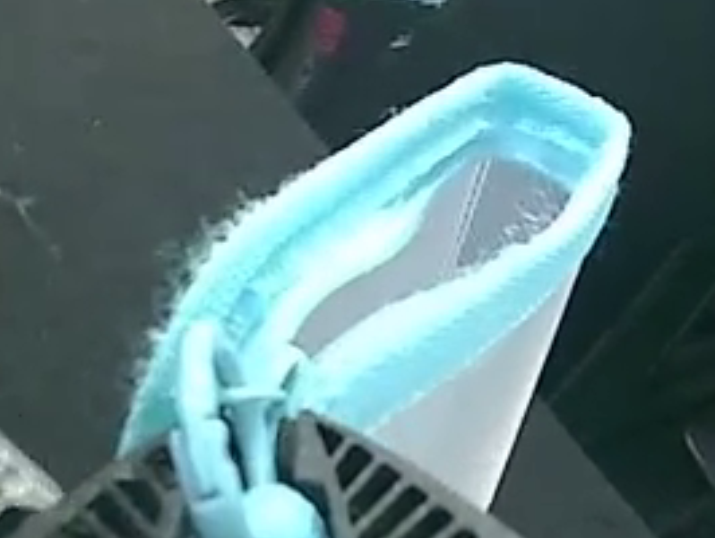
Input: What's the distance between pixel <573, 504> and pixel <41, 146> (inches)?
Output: I'd say 9.4 inches.
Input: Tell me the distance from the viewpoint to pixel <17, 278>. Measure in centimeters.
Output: Pixel <17, 278> sits about 38.7 centimeters away.
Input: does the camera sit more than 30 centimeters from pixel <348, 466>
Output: No.
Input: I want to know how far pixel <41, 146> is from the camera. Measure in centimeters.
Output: I'd estimate 43.8 centimeters.
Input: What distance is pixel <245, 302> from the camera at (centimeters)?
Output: Somewhere near 14.0 centimeters.
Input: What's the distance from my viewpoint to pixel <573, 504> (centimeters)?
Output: Pixel <573, 504> sits about 46.7 centimeters away.
